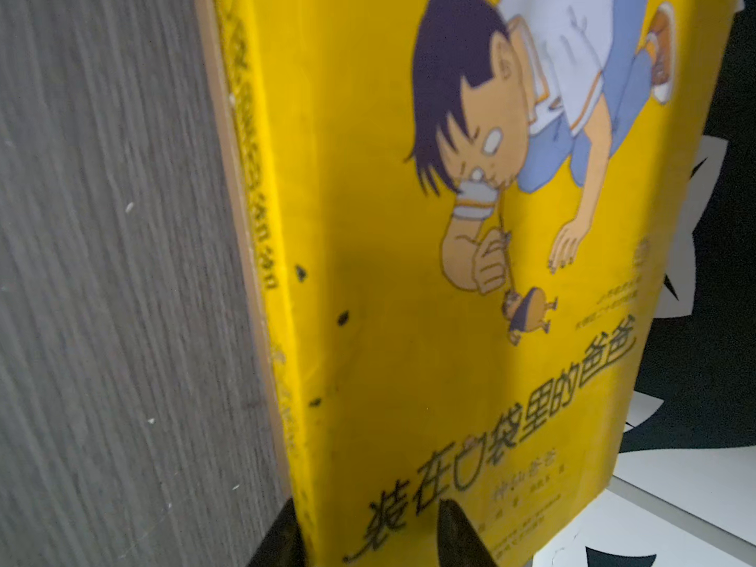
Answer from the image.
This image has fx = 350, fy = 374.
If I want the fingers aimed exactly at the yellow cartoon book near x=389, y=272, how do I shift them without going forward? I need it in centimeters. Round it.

0 cm to the right / 6 cm up

